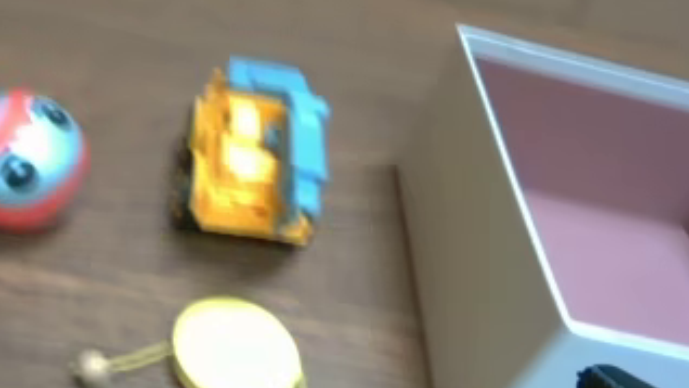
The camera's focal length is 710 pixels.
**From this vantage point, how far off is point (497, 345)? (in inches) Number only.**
10.7

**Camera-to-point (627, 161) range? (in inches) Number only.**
17.1

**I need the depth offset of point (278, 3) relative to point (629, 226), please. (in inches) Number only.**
3.2

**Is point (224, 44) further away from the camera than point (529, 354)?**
yes

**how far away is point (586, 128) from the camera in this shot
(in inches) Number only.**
16.4

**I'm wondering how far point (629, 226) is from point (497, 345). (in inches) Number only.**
8.7

